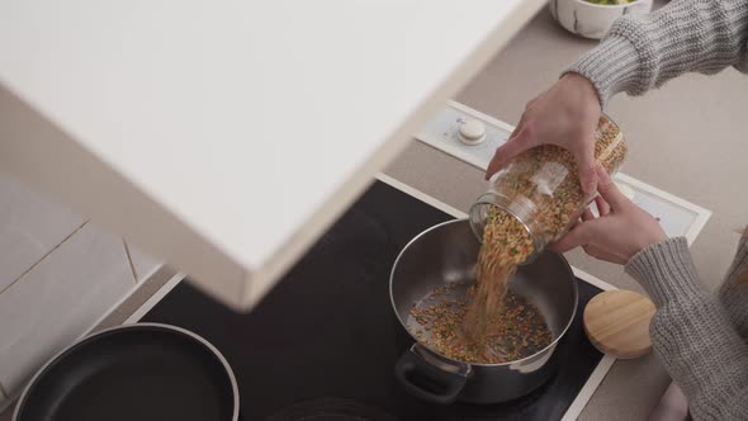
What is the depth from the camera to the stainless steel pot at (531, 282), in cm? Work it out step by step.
Edge pixels: (388, 296), (579, 297)
Real size across the view: about 22.4 cm
Apparent size = sqrt((579 - 388)^2 + (297 - 296)^2) = 191 px
Focal length: about 770 px
Depth = focal length * real size / apparent size = 770 * 22.4 / 191 = 90.3 cm
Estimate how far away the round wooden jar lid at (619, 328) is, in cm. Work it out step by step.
Edge pixels: (583, 313), (654, 313)
Real size across the view: about 8.4 cm
Apparent size = 654 - 583 = 71 px
Depth = focal length * real size / apparent size = 770 * 8.4 / 71 = 91.1 cm
